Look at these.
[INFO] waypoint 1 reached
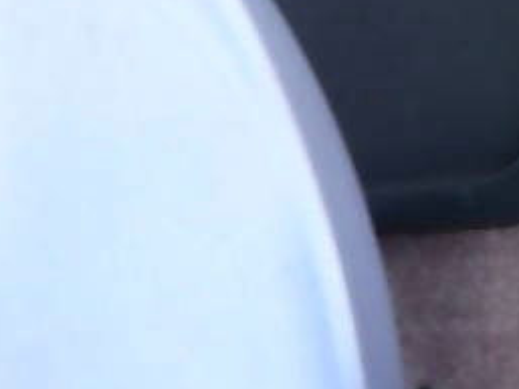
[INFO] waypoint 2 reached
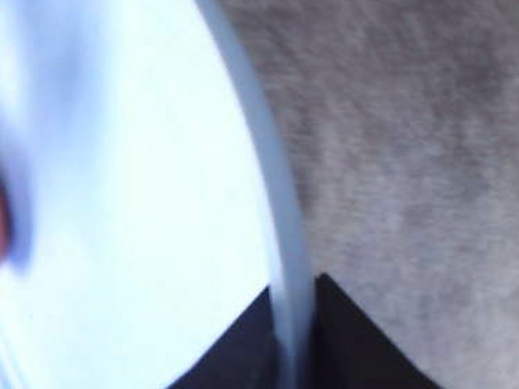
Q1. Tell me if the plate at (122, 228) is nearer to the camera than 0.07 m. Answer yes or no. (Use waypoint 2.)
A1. No.

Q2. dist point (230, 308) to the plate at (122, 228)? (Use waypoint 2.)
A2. 0.045 m.

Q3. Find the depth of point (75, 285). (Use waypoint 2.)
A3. 0.188 m.

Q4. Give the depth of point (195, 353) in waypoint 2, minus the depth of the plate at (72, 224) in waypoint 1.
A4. -0.036 m.

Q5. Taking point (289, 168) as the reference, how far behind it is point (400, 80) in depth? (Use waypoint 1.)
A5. 0.160 m.

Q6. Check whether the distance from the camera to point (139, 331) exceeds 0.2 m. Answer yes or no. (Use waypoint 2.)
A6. No.

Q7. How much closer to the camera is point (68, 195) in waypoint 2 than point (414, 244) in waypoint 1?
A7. 0.059 m.

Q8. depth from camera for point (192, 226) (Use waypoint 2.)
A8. 0.146 m.

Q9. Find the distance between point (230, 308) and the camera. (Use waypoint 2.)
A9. 0.137 m.

